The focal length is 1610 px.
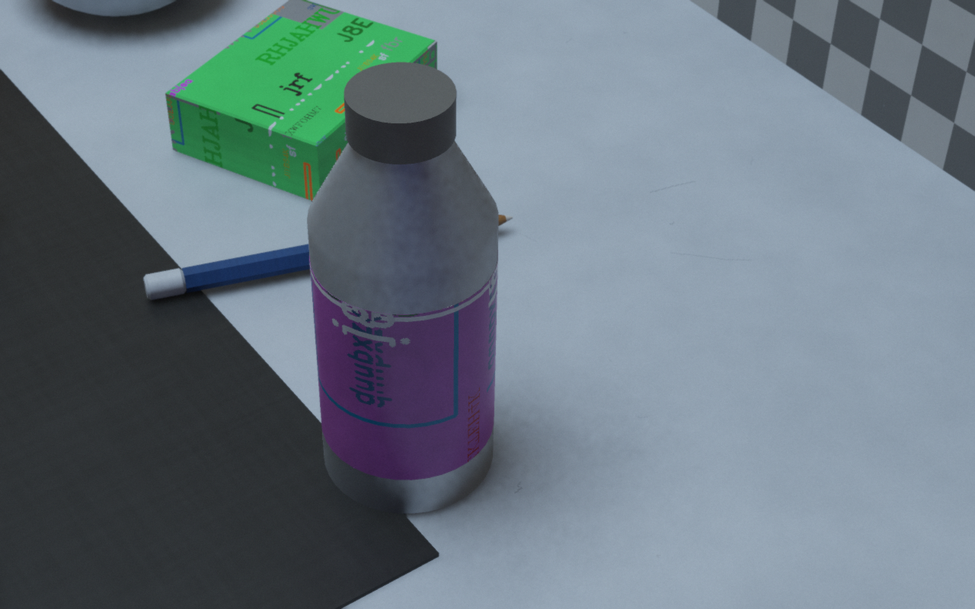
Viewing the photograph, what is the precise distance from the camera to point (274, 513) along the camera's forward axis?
1.621 ft

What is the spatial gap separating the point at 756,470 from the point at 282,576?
0.505 feet

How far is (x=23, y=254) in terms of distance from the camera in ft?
1.933

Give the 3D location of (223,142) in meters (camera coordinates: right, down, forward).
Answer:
(-0.103, -0.063, 0.625)

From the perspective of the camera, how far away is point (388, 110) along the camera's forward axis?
0.421m

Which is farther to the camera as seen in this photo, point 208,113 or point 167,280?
point 208,113

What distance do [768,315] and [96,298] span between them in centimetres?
23.9

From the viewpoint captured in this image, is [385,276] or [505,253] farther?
[505,253]

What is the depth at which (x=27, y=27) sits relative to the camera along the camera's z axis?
0.715 m

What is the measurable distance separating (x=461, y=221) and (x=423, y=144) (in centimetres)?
2.7

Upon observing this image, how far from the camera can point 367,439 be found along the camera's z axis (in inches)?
18.78

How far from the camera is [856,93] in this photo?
0.669 meters

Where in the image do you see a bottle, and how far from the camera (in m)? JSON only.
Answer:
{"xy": [404, 298], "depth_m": 0.439}

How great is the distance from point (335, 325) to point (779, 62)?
0.320 m

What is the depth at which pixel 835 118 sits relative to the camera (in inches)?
26.34

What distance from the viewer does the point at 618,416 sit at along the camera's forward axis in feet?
1.743

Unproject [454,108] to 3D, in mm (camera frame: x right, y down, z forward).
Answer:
(-9, -52, 427)

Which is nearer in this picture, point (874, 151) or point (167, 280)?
point (167, 280)
